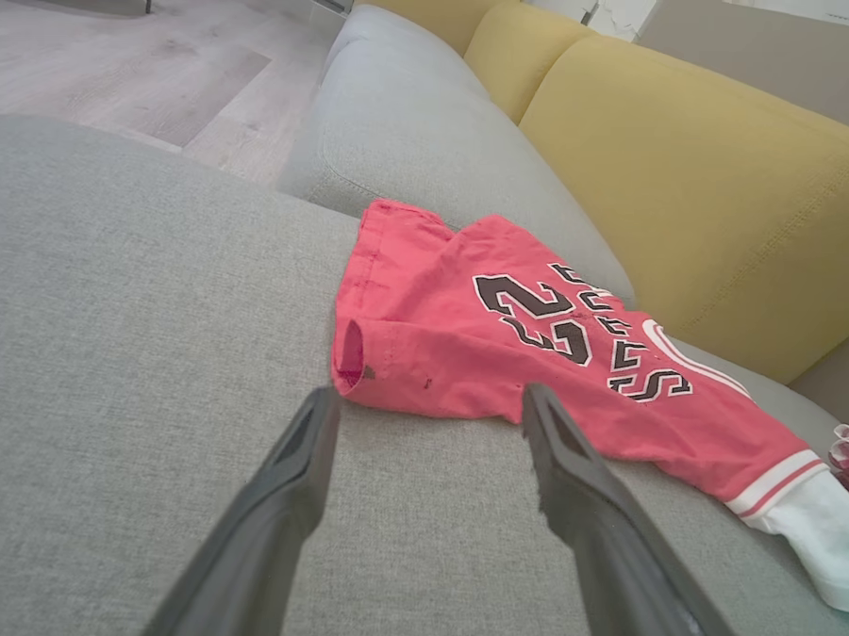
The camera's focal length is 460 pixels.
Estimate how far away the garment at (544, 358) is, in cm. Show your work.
True span ≈ 36.0 cm
Edges: (345, 273), (839, 485)
Span in pixels = √((839 − 345)² + (485 − 273)²) = 538 px
Distance from the camera = focal length × true span ÷ span in pixels = 460 × 36.0 ÷ 538 = 30.8 cm
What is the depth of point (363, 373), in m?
0.21
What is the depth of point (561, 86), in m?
1.25
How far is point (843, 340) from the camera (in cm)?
72.6
